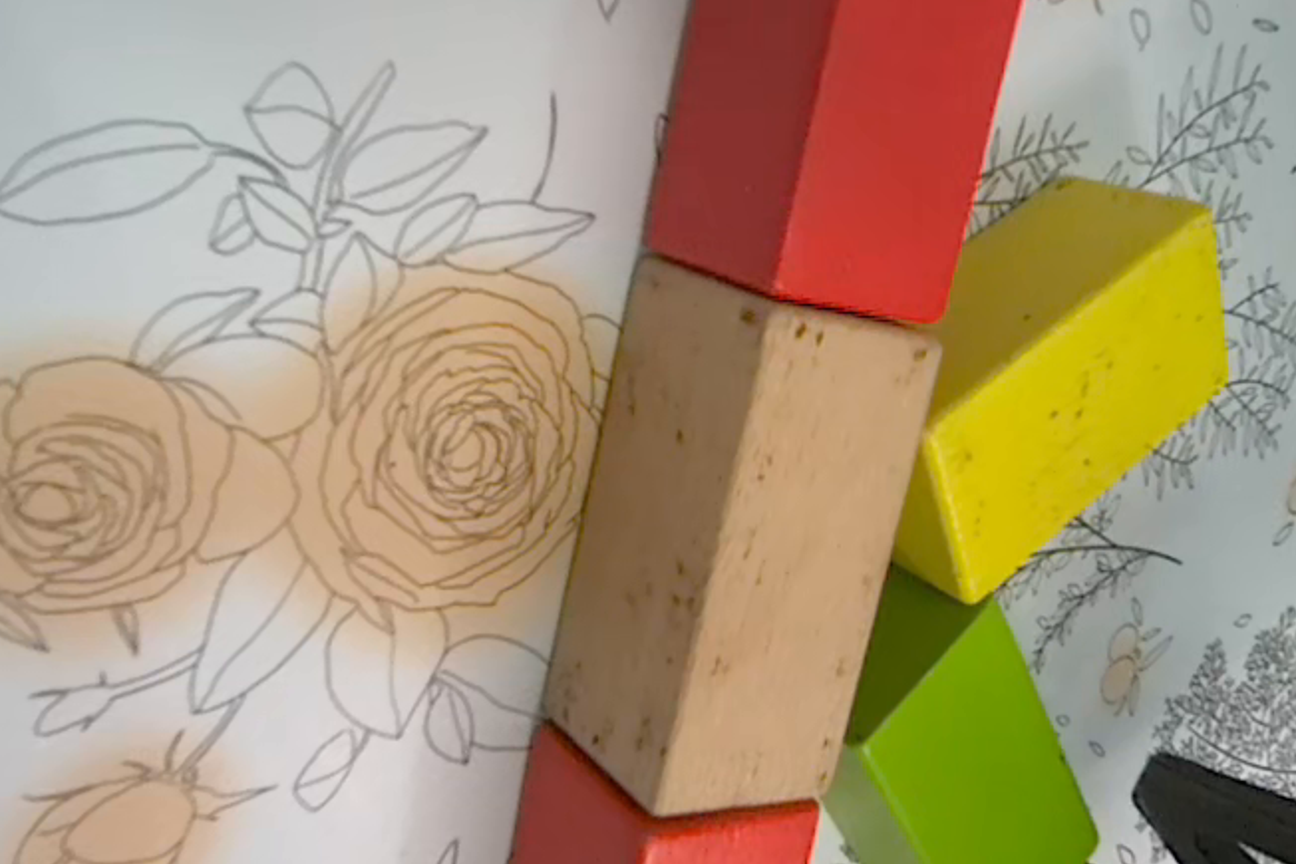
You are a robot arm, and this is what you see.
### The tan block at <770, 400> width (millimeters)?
38

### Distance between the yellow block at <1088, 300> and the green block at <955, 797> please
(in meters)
0.069

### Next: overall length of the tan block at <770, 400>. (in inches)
2.3

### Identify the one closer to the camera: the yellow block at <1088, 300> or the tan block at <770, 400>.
tan block

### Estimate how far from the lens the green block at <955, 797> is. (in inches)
7.6

